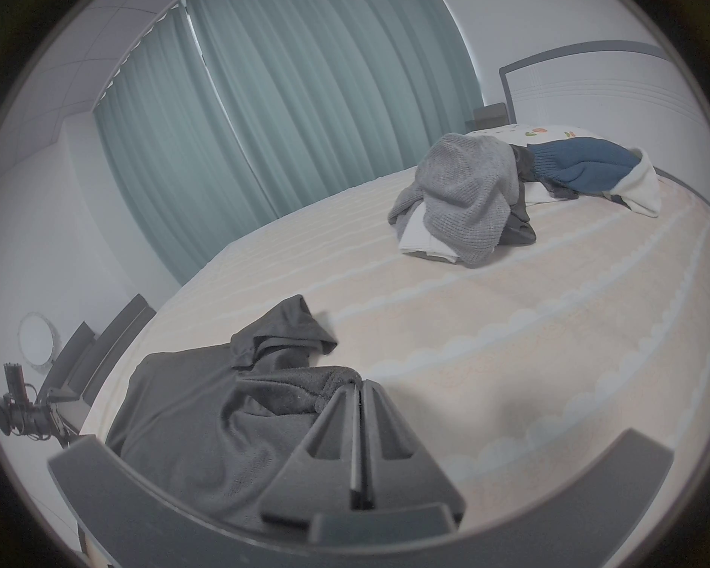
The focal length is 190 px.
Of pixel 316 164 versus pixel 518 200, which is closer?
pixel 518 200

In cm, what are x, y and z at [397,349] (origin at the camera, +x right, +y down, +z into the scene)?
(3.4, 5.2, 14.8)

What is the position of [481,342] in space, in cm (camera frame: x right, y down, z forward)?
(9.2, 4.3, 12.4)

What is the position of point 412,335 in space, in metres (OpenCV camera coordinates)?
(0.047, 0.042, 0.153)

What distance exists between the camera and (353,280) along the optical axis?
249 mm

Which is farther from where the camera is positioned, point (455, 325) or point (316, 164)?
point (316, 164)

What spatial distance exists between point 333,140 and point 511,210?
1.291 meters

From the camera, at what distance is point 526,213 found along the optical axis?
0.644ft

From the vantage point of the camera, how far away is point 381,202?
511 mm

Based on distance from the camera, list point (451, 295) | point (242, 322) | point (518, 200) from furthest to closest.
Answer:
point (242, 322), point (518, 200), point (451, 295)

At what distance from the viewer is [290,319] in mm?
164

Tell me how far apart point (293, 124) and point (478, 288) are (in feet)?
4.769

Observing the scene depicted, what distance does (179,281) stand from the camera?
6.148 ft

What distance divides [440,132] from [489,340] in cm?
153.2

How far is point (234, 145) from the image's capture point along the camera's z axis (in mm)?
1071

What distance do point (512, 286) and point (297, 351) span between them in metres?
0.198

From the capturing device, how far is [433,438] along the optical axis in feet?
0.295

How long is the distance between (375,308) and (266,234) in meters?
0.803

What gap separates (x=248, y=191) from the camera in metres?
1.276

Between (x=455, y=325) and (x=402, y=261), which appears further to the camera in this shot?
(x=402, y=261)

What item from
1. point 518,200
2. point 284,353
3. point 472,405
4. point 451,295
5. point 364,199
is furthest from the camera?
point 364,199

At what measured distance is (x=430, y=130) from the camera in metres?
1.057

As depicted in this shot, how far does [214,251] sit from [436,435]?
2.089 meters
